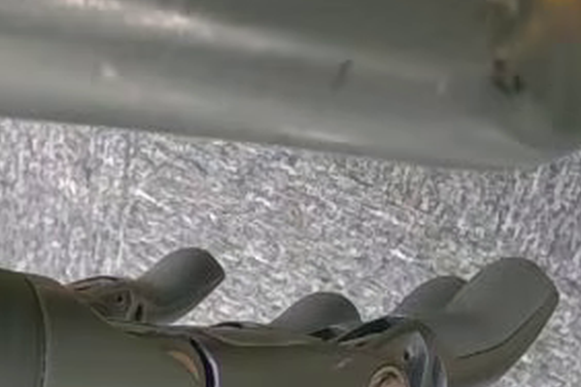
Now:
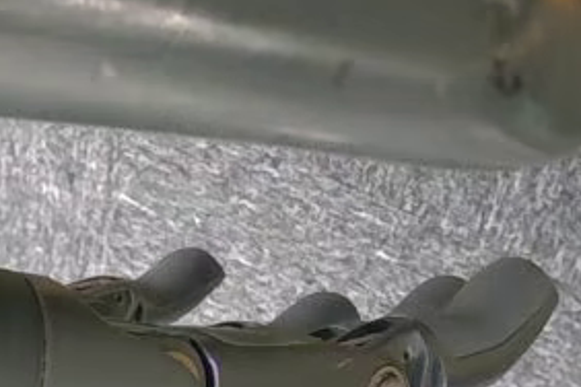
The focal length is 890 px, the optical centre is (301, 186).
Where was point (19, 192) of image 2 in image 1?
[36, 187]
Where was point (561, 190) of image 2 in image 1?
[579, 191]
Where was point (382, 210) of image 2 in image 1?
[398, 210]
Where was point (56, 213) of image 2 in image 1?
[73, 208]
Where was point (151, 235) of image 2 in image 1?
[167, 231]
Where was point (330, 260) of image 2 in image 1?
[346, 259]
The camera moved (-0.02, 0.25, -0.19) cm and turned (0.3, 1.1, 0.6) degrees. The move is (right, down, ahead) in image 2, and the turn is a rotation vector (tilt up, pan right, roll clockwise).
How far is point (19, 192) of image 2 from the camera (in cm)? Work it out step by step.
Same point in image 1: (36, 187)
Lens distortion: small
Without the rotation = (36, 187) rotated by (-0.3, -1.1, -0.6) degrees = (17, 195)
Disparity in y = 195 − 192 = 3 px, too small to triangulate
Depth ≈ 96.3 cm
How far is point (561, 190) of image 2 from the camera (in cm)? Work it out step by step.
Same point in image 1: (579, 191)
Lens distortion: small
Without the rotation = (579, 191) rotated by (-0.3, -1.1, -0.6) degrees = (560, 193)
Disparity in y = 193 − 190 = 3 px, too small to triangulate
Depth ≈ 65.5 cm
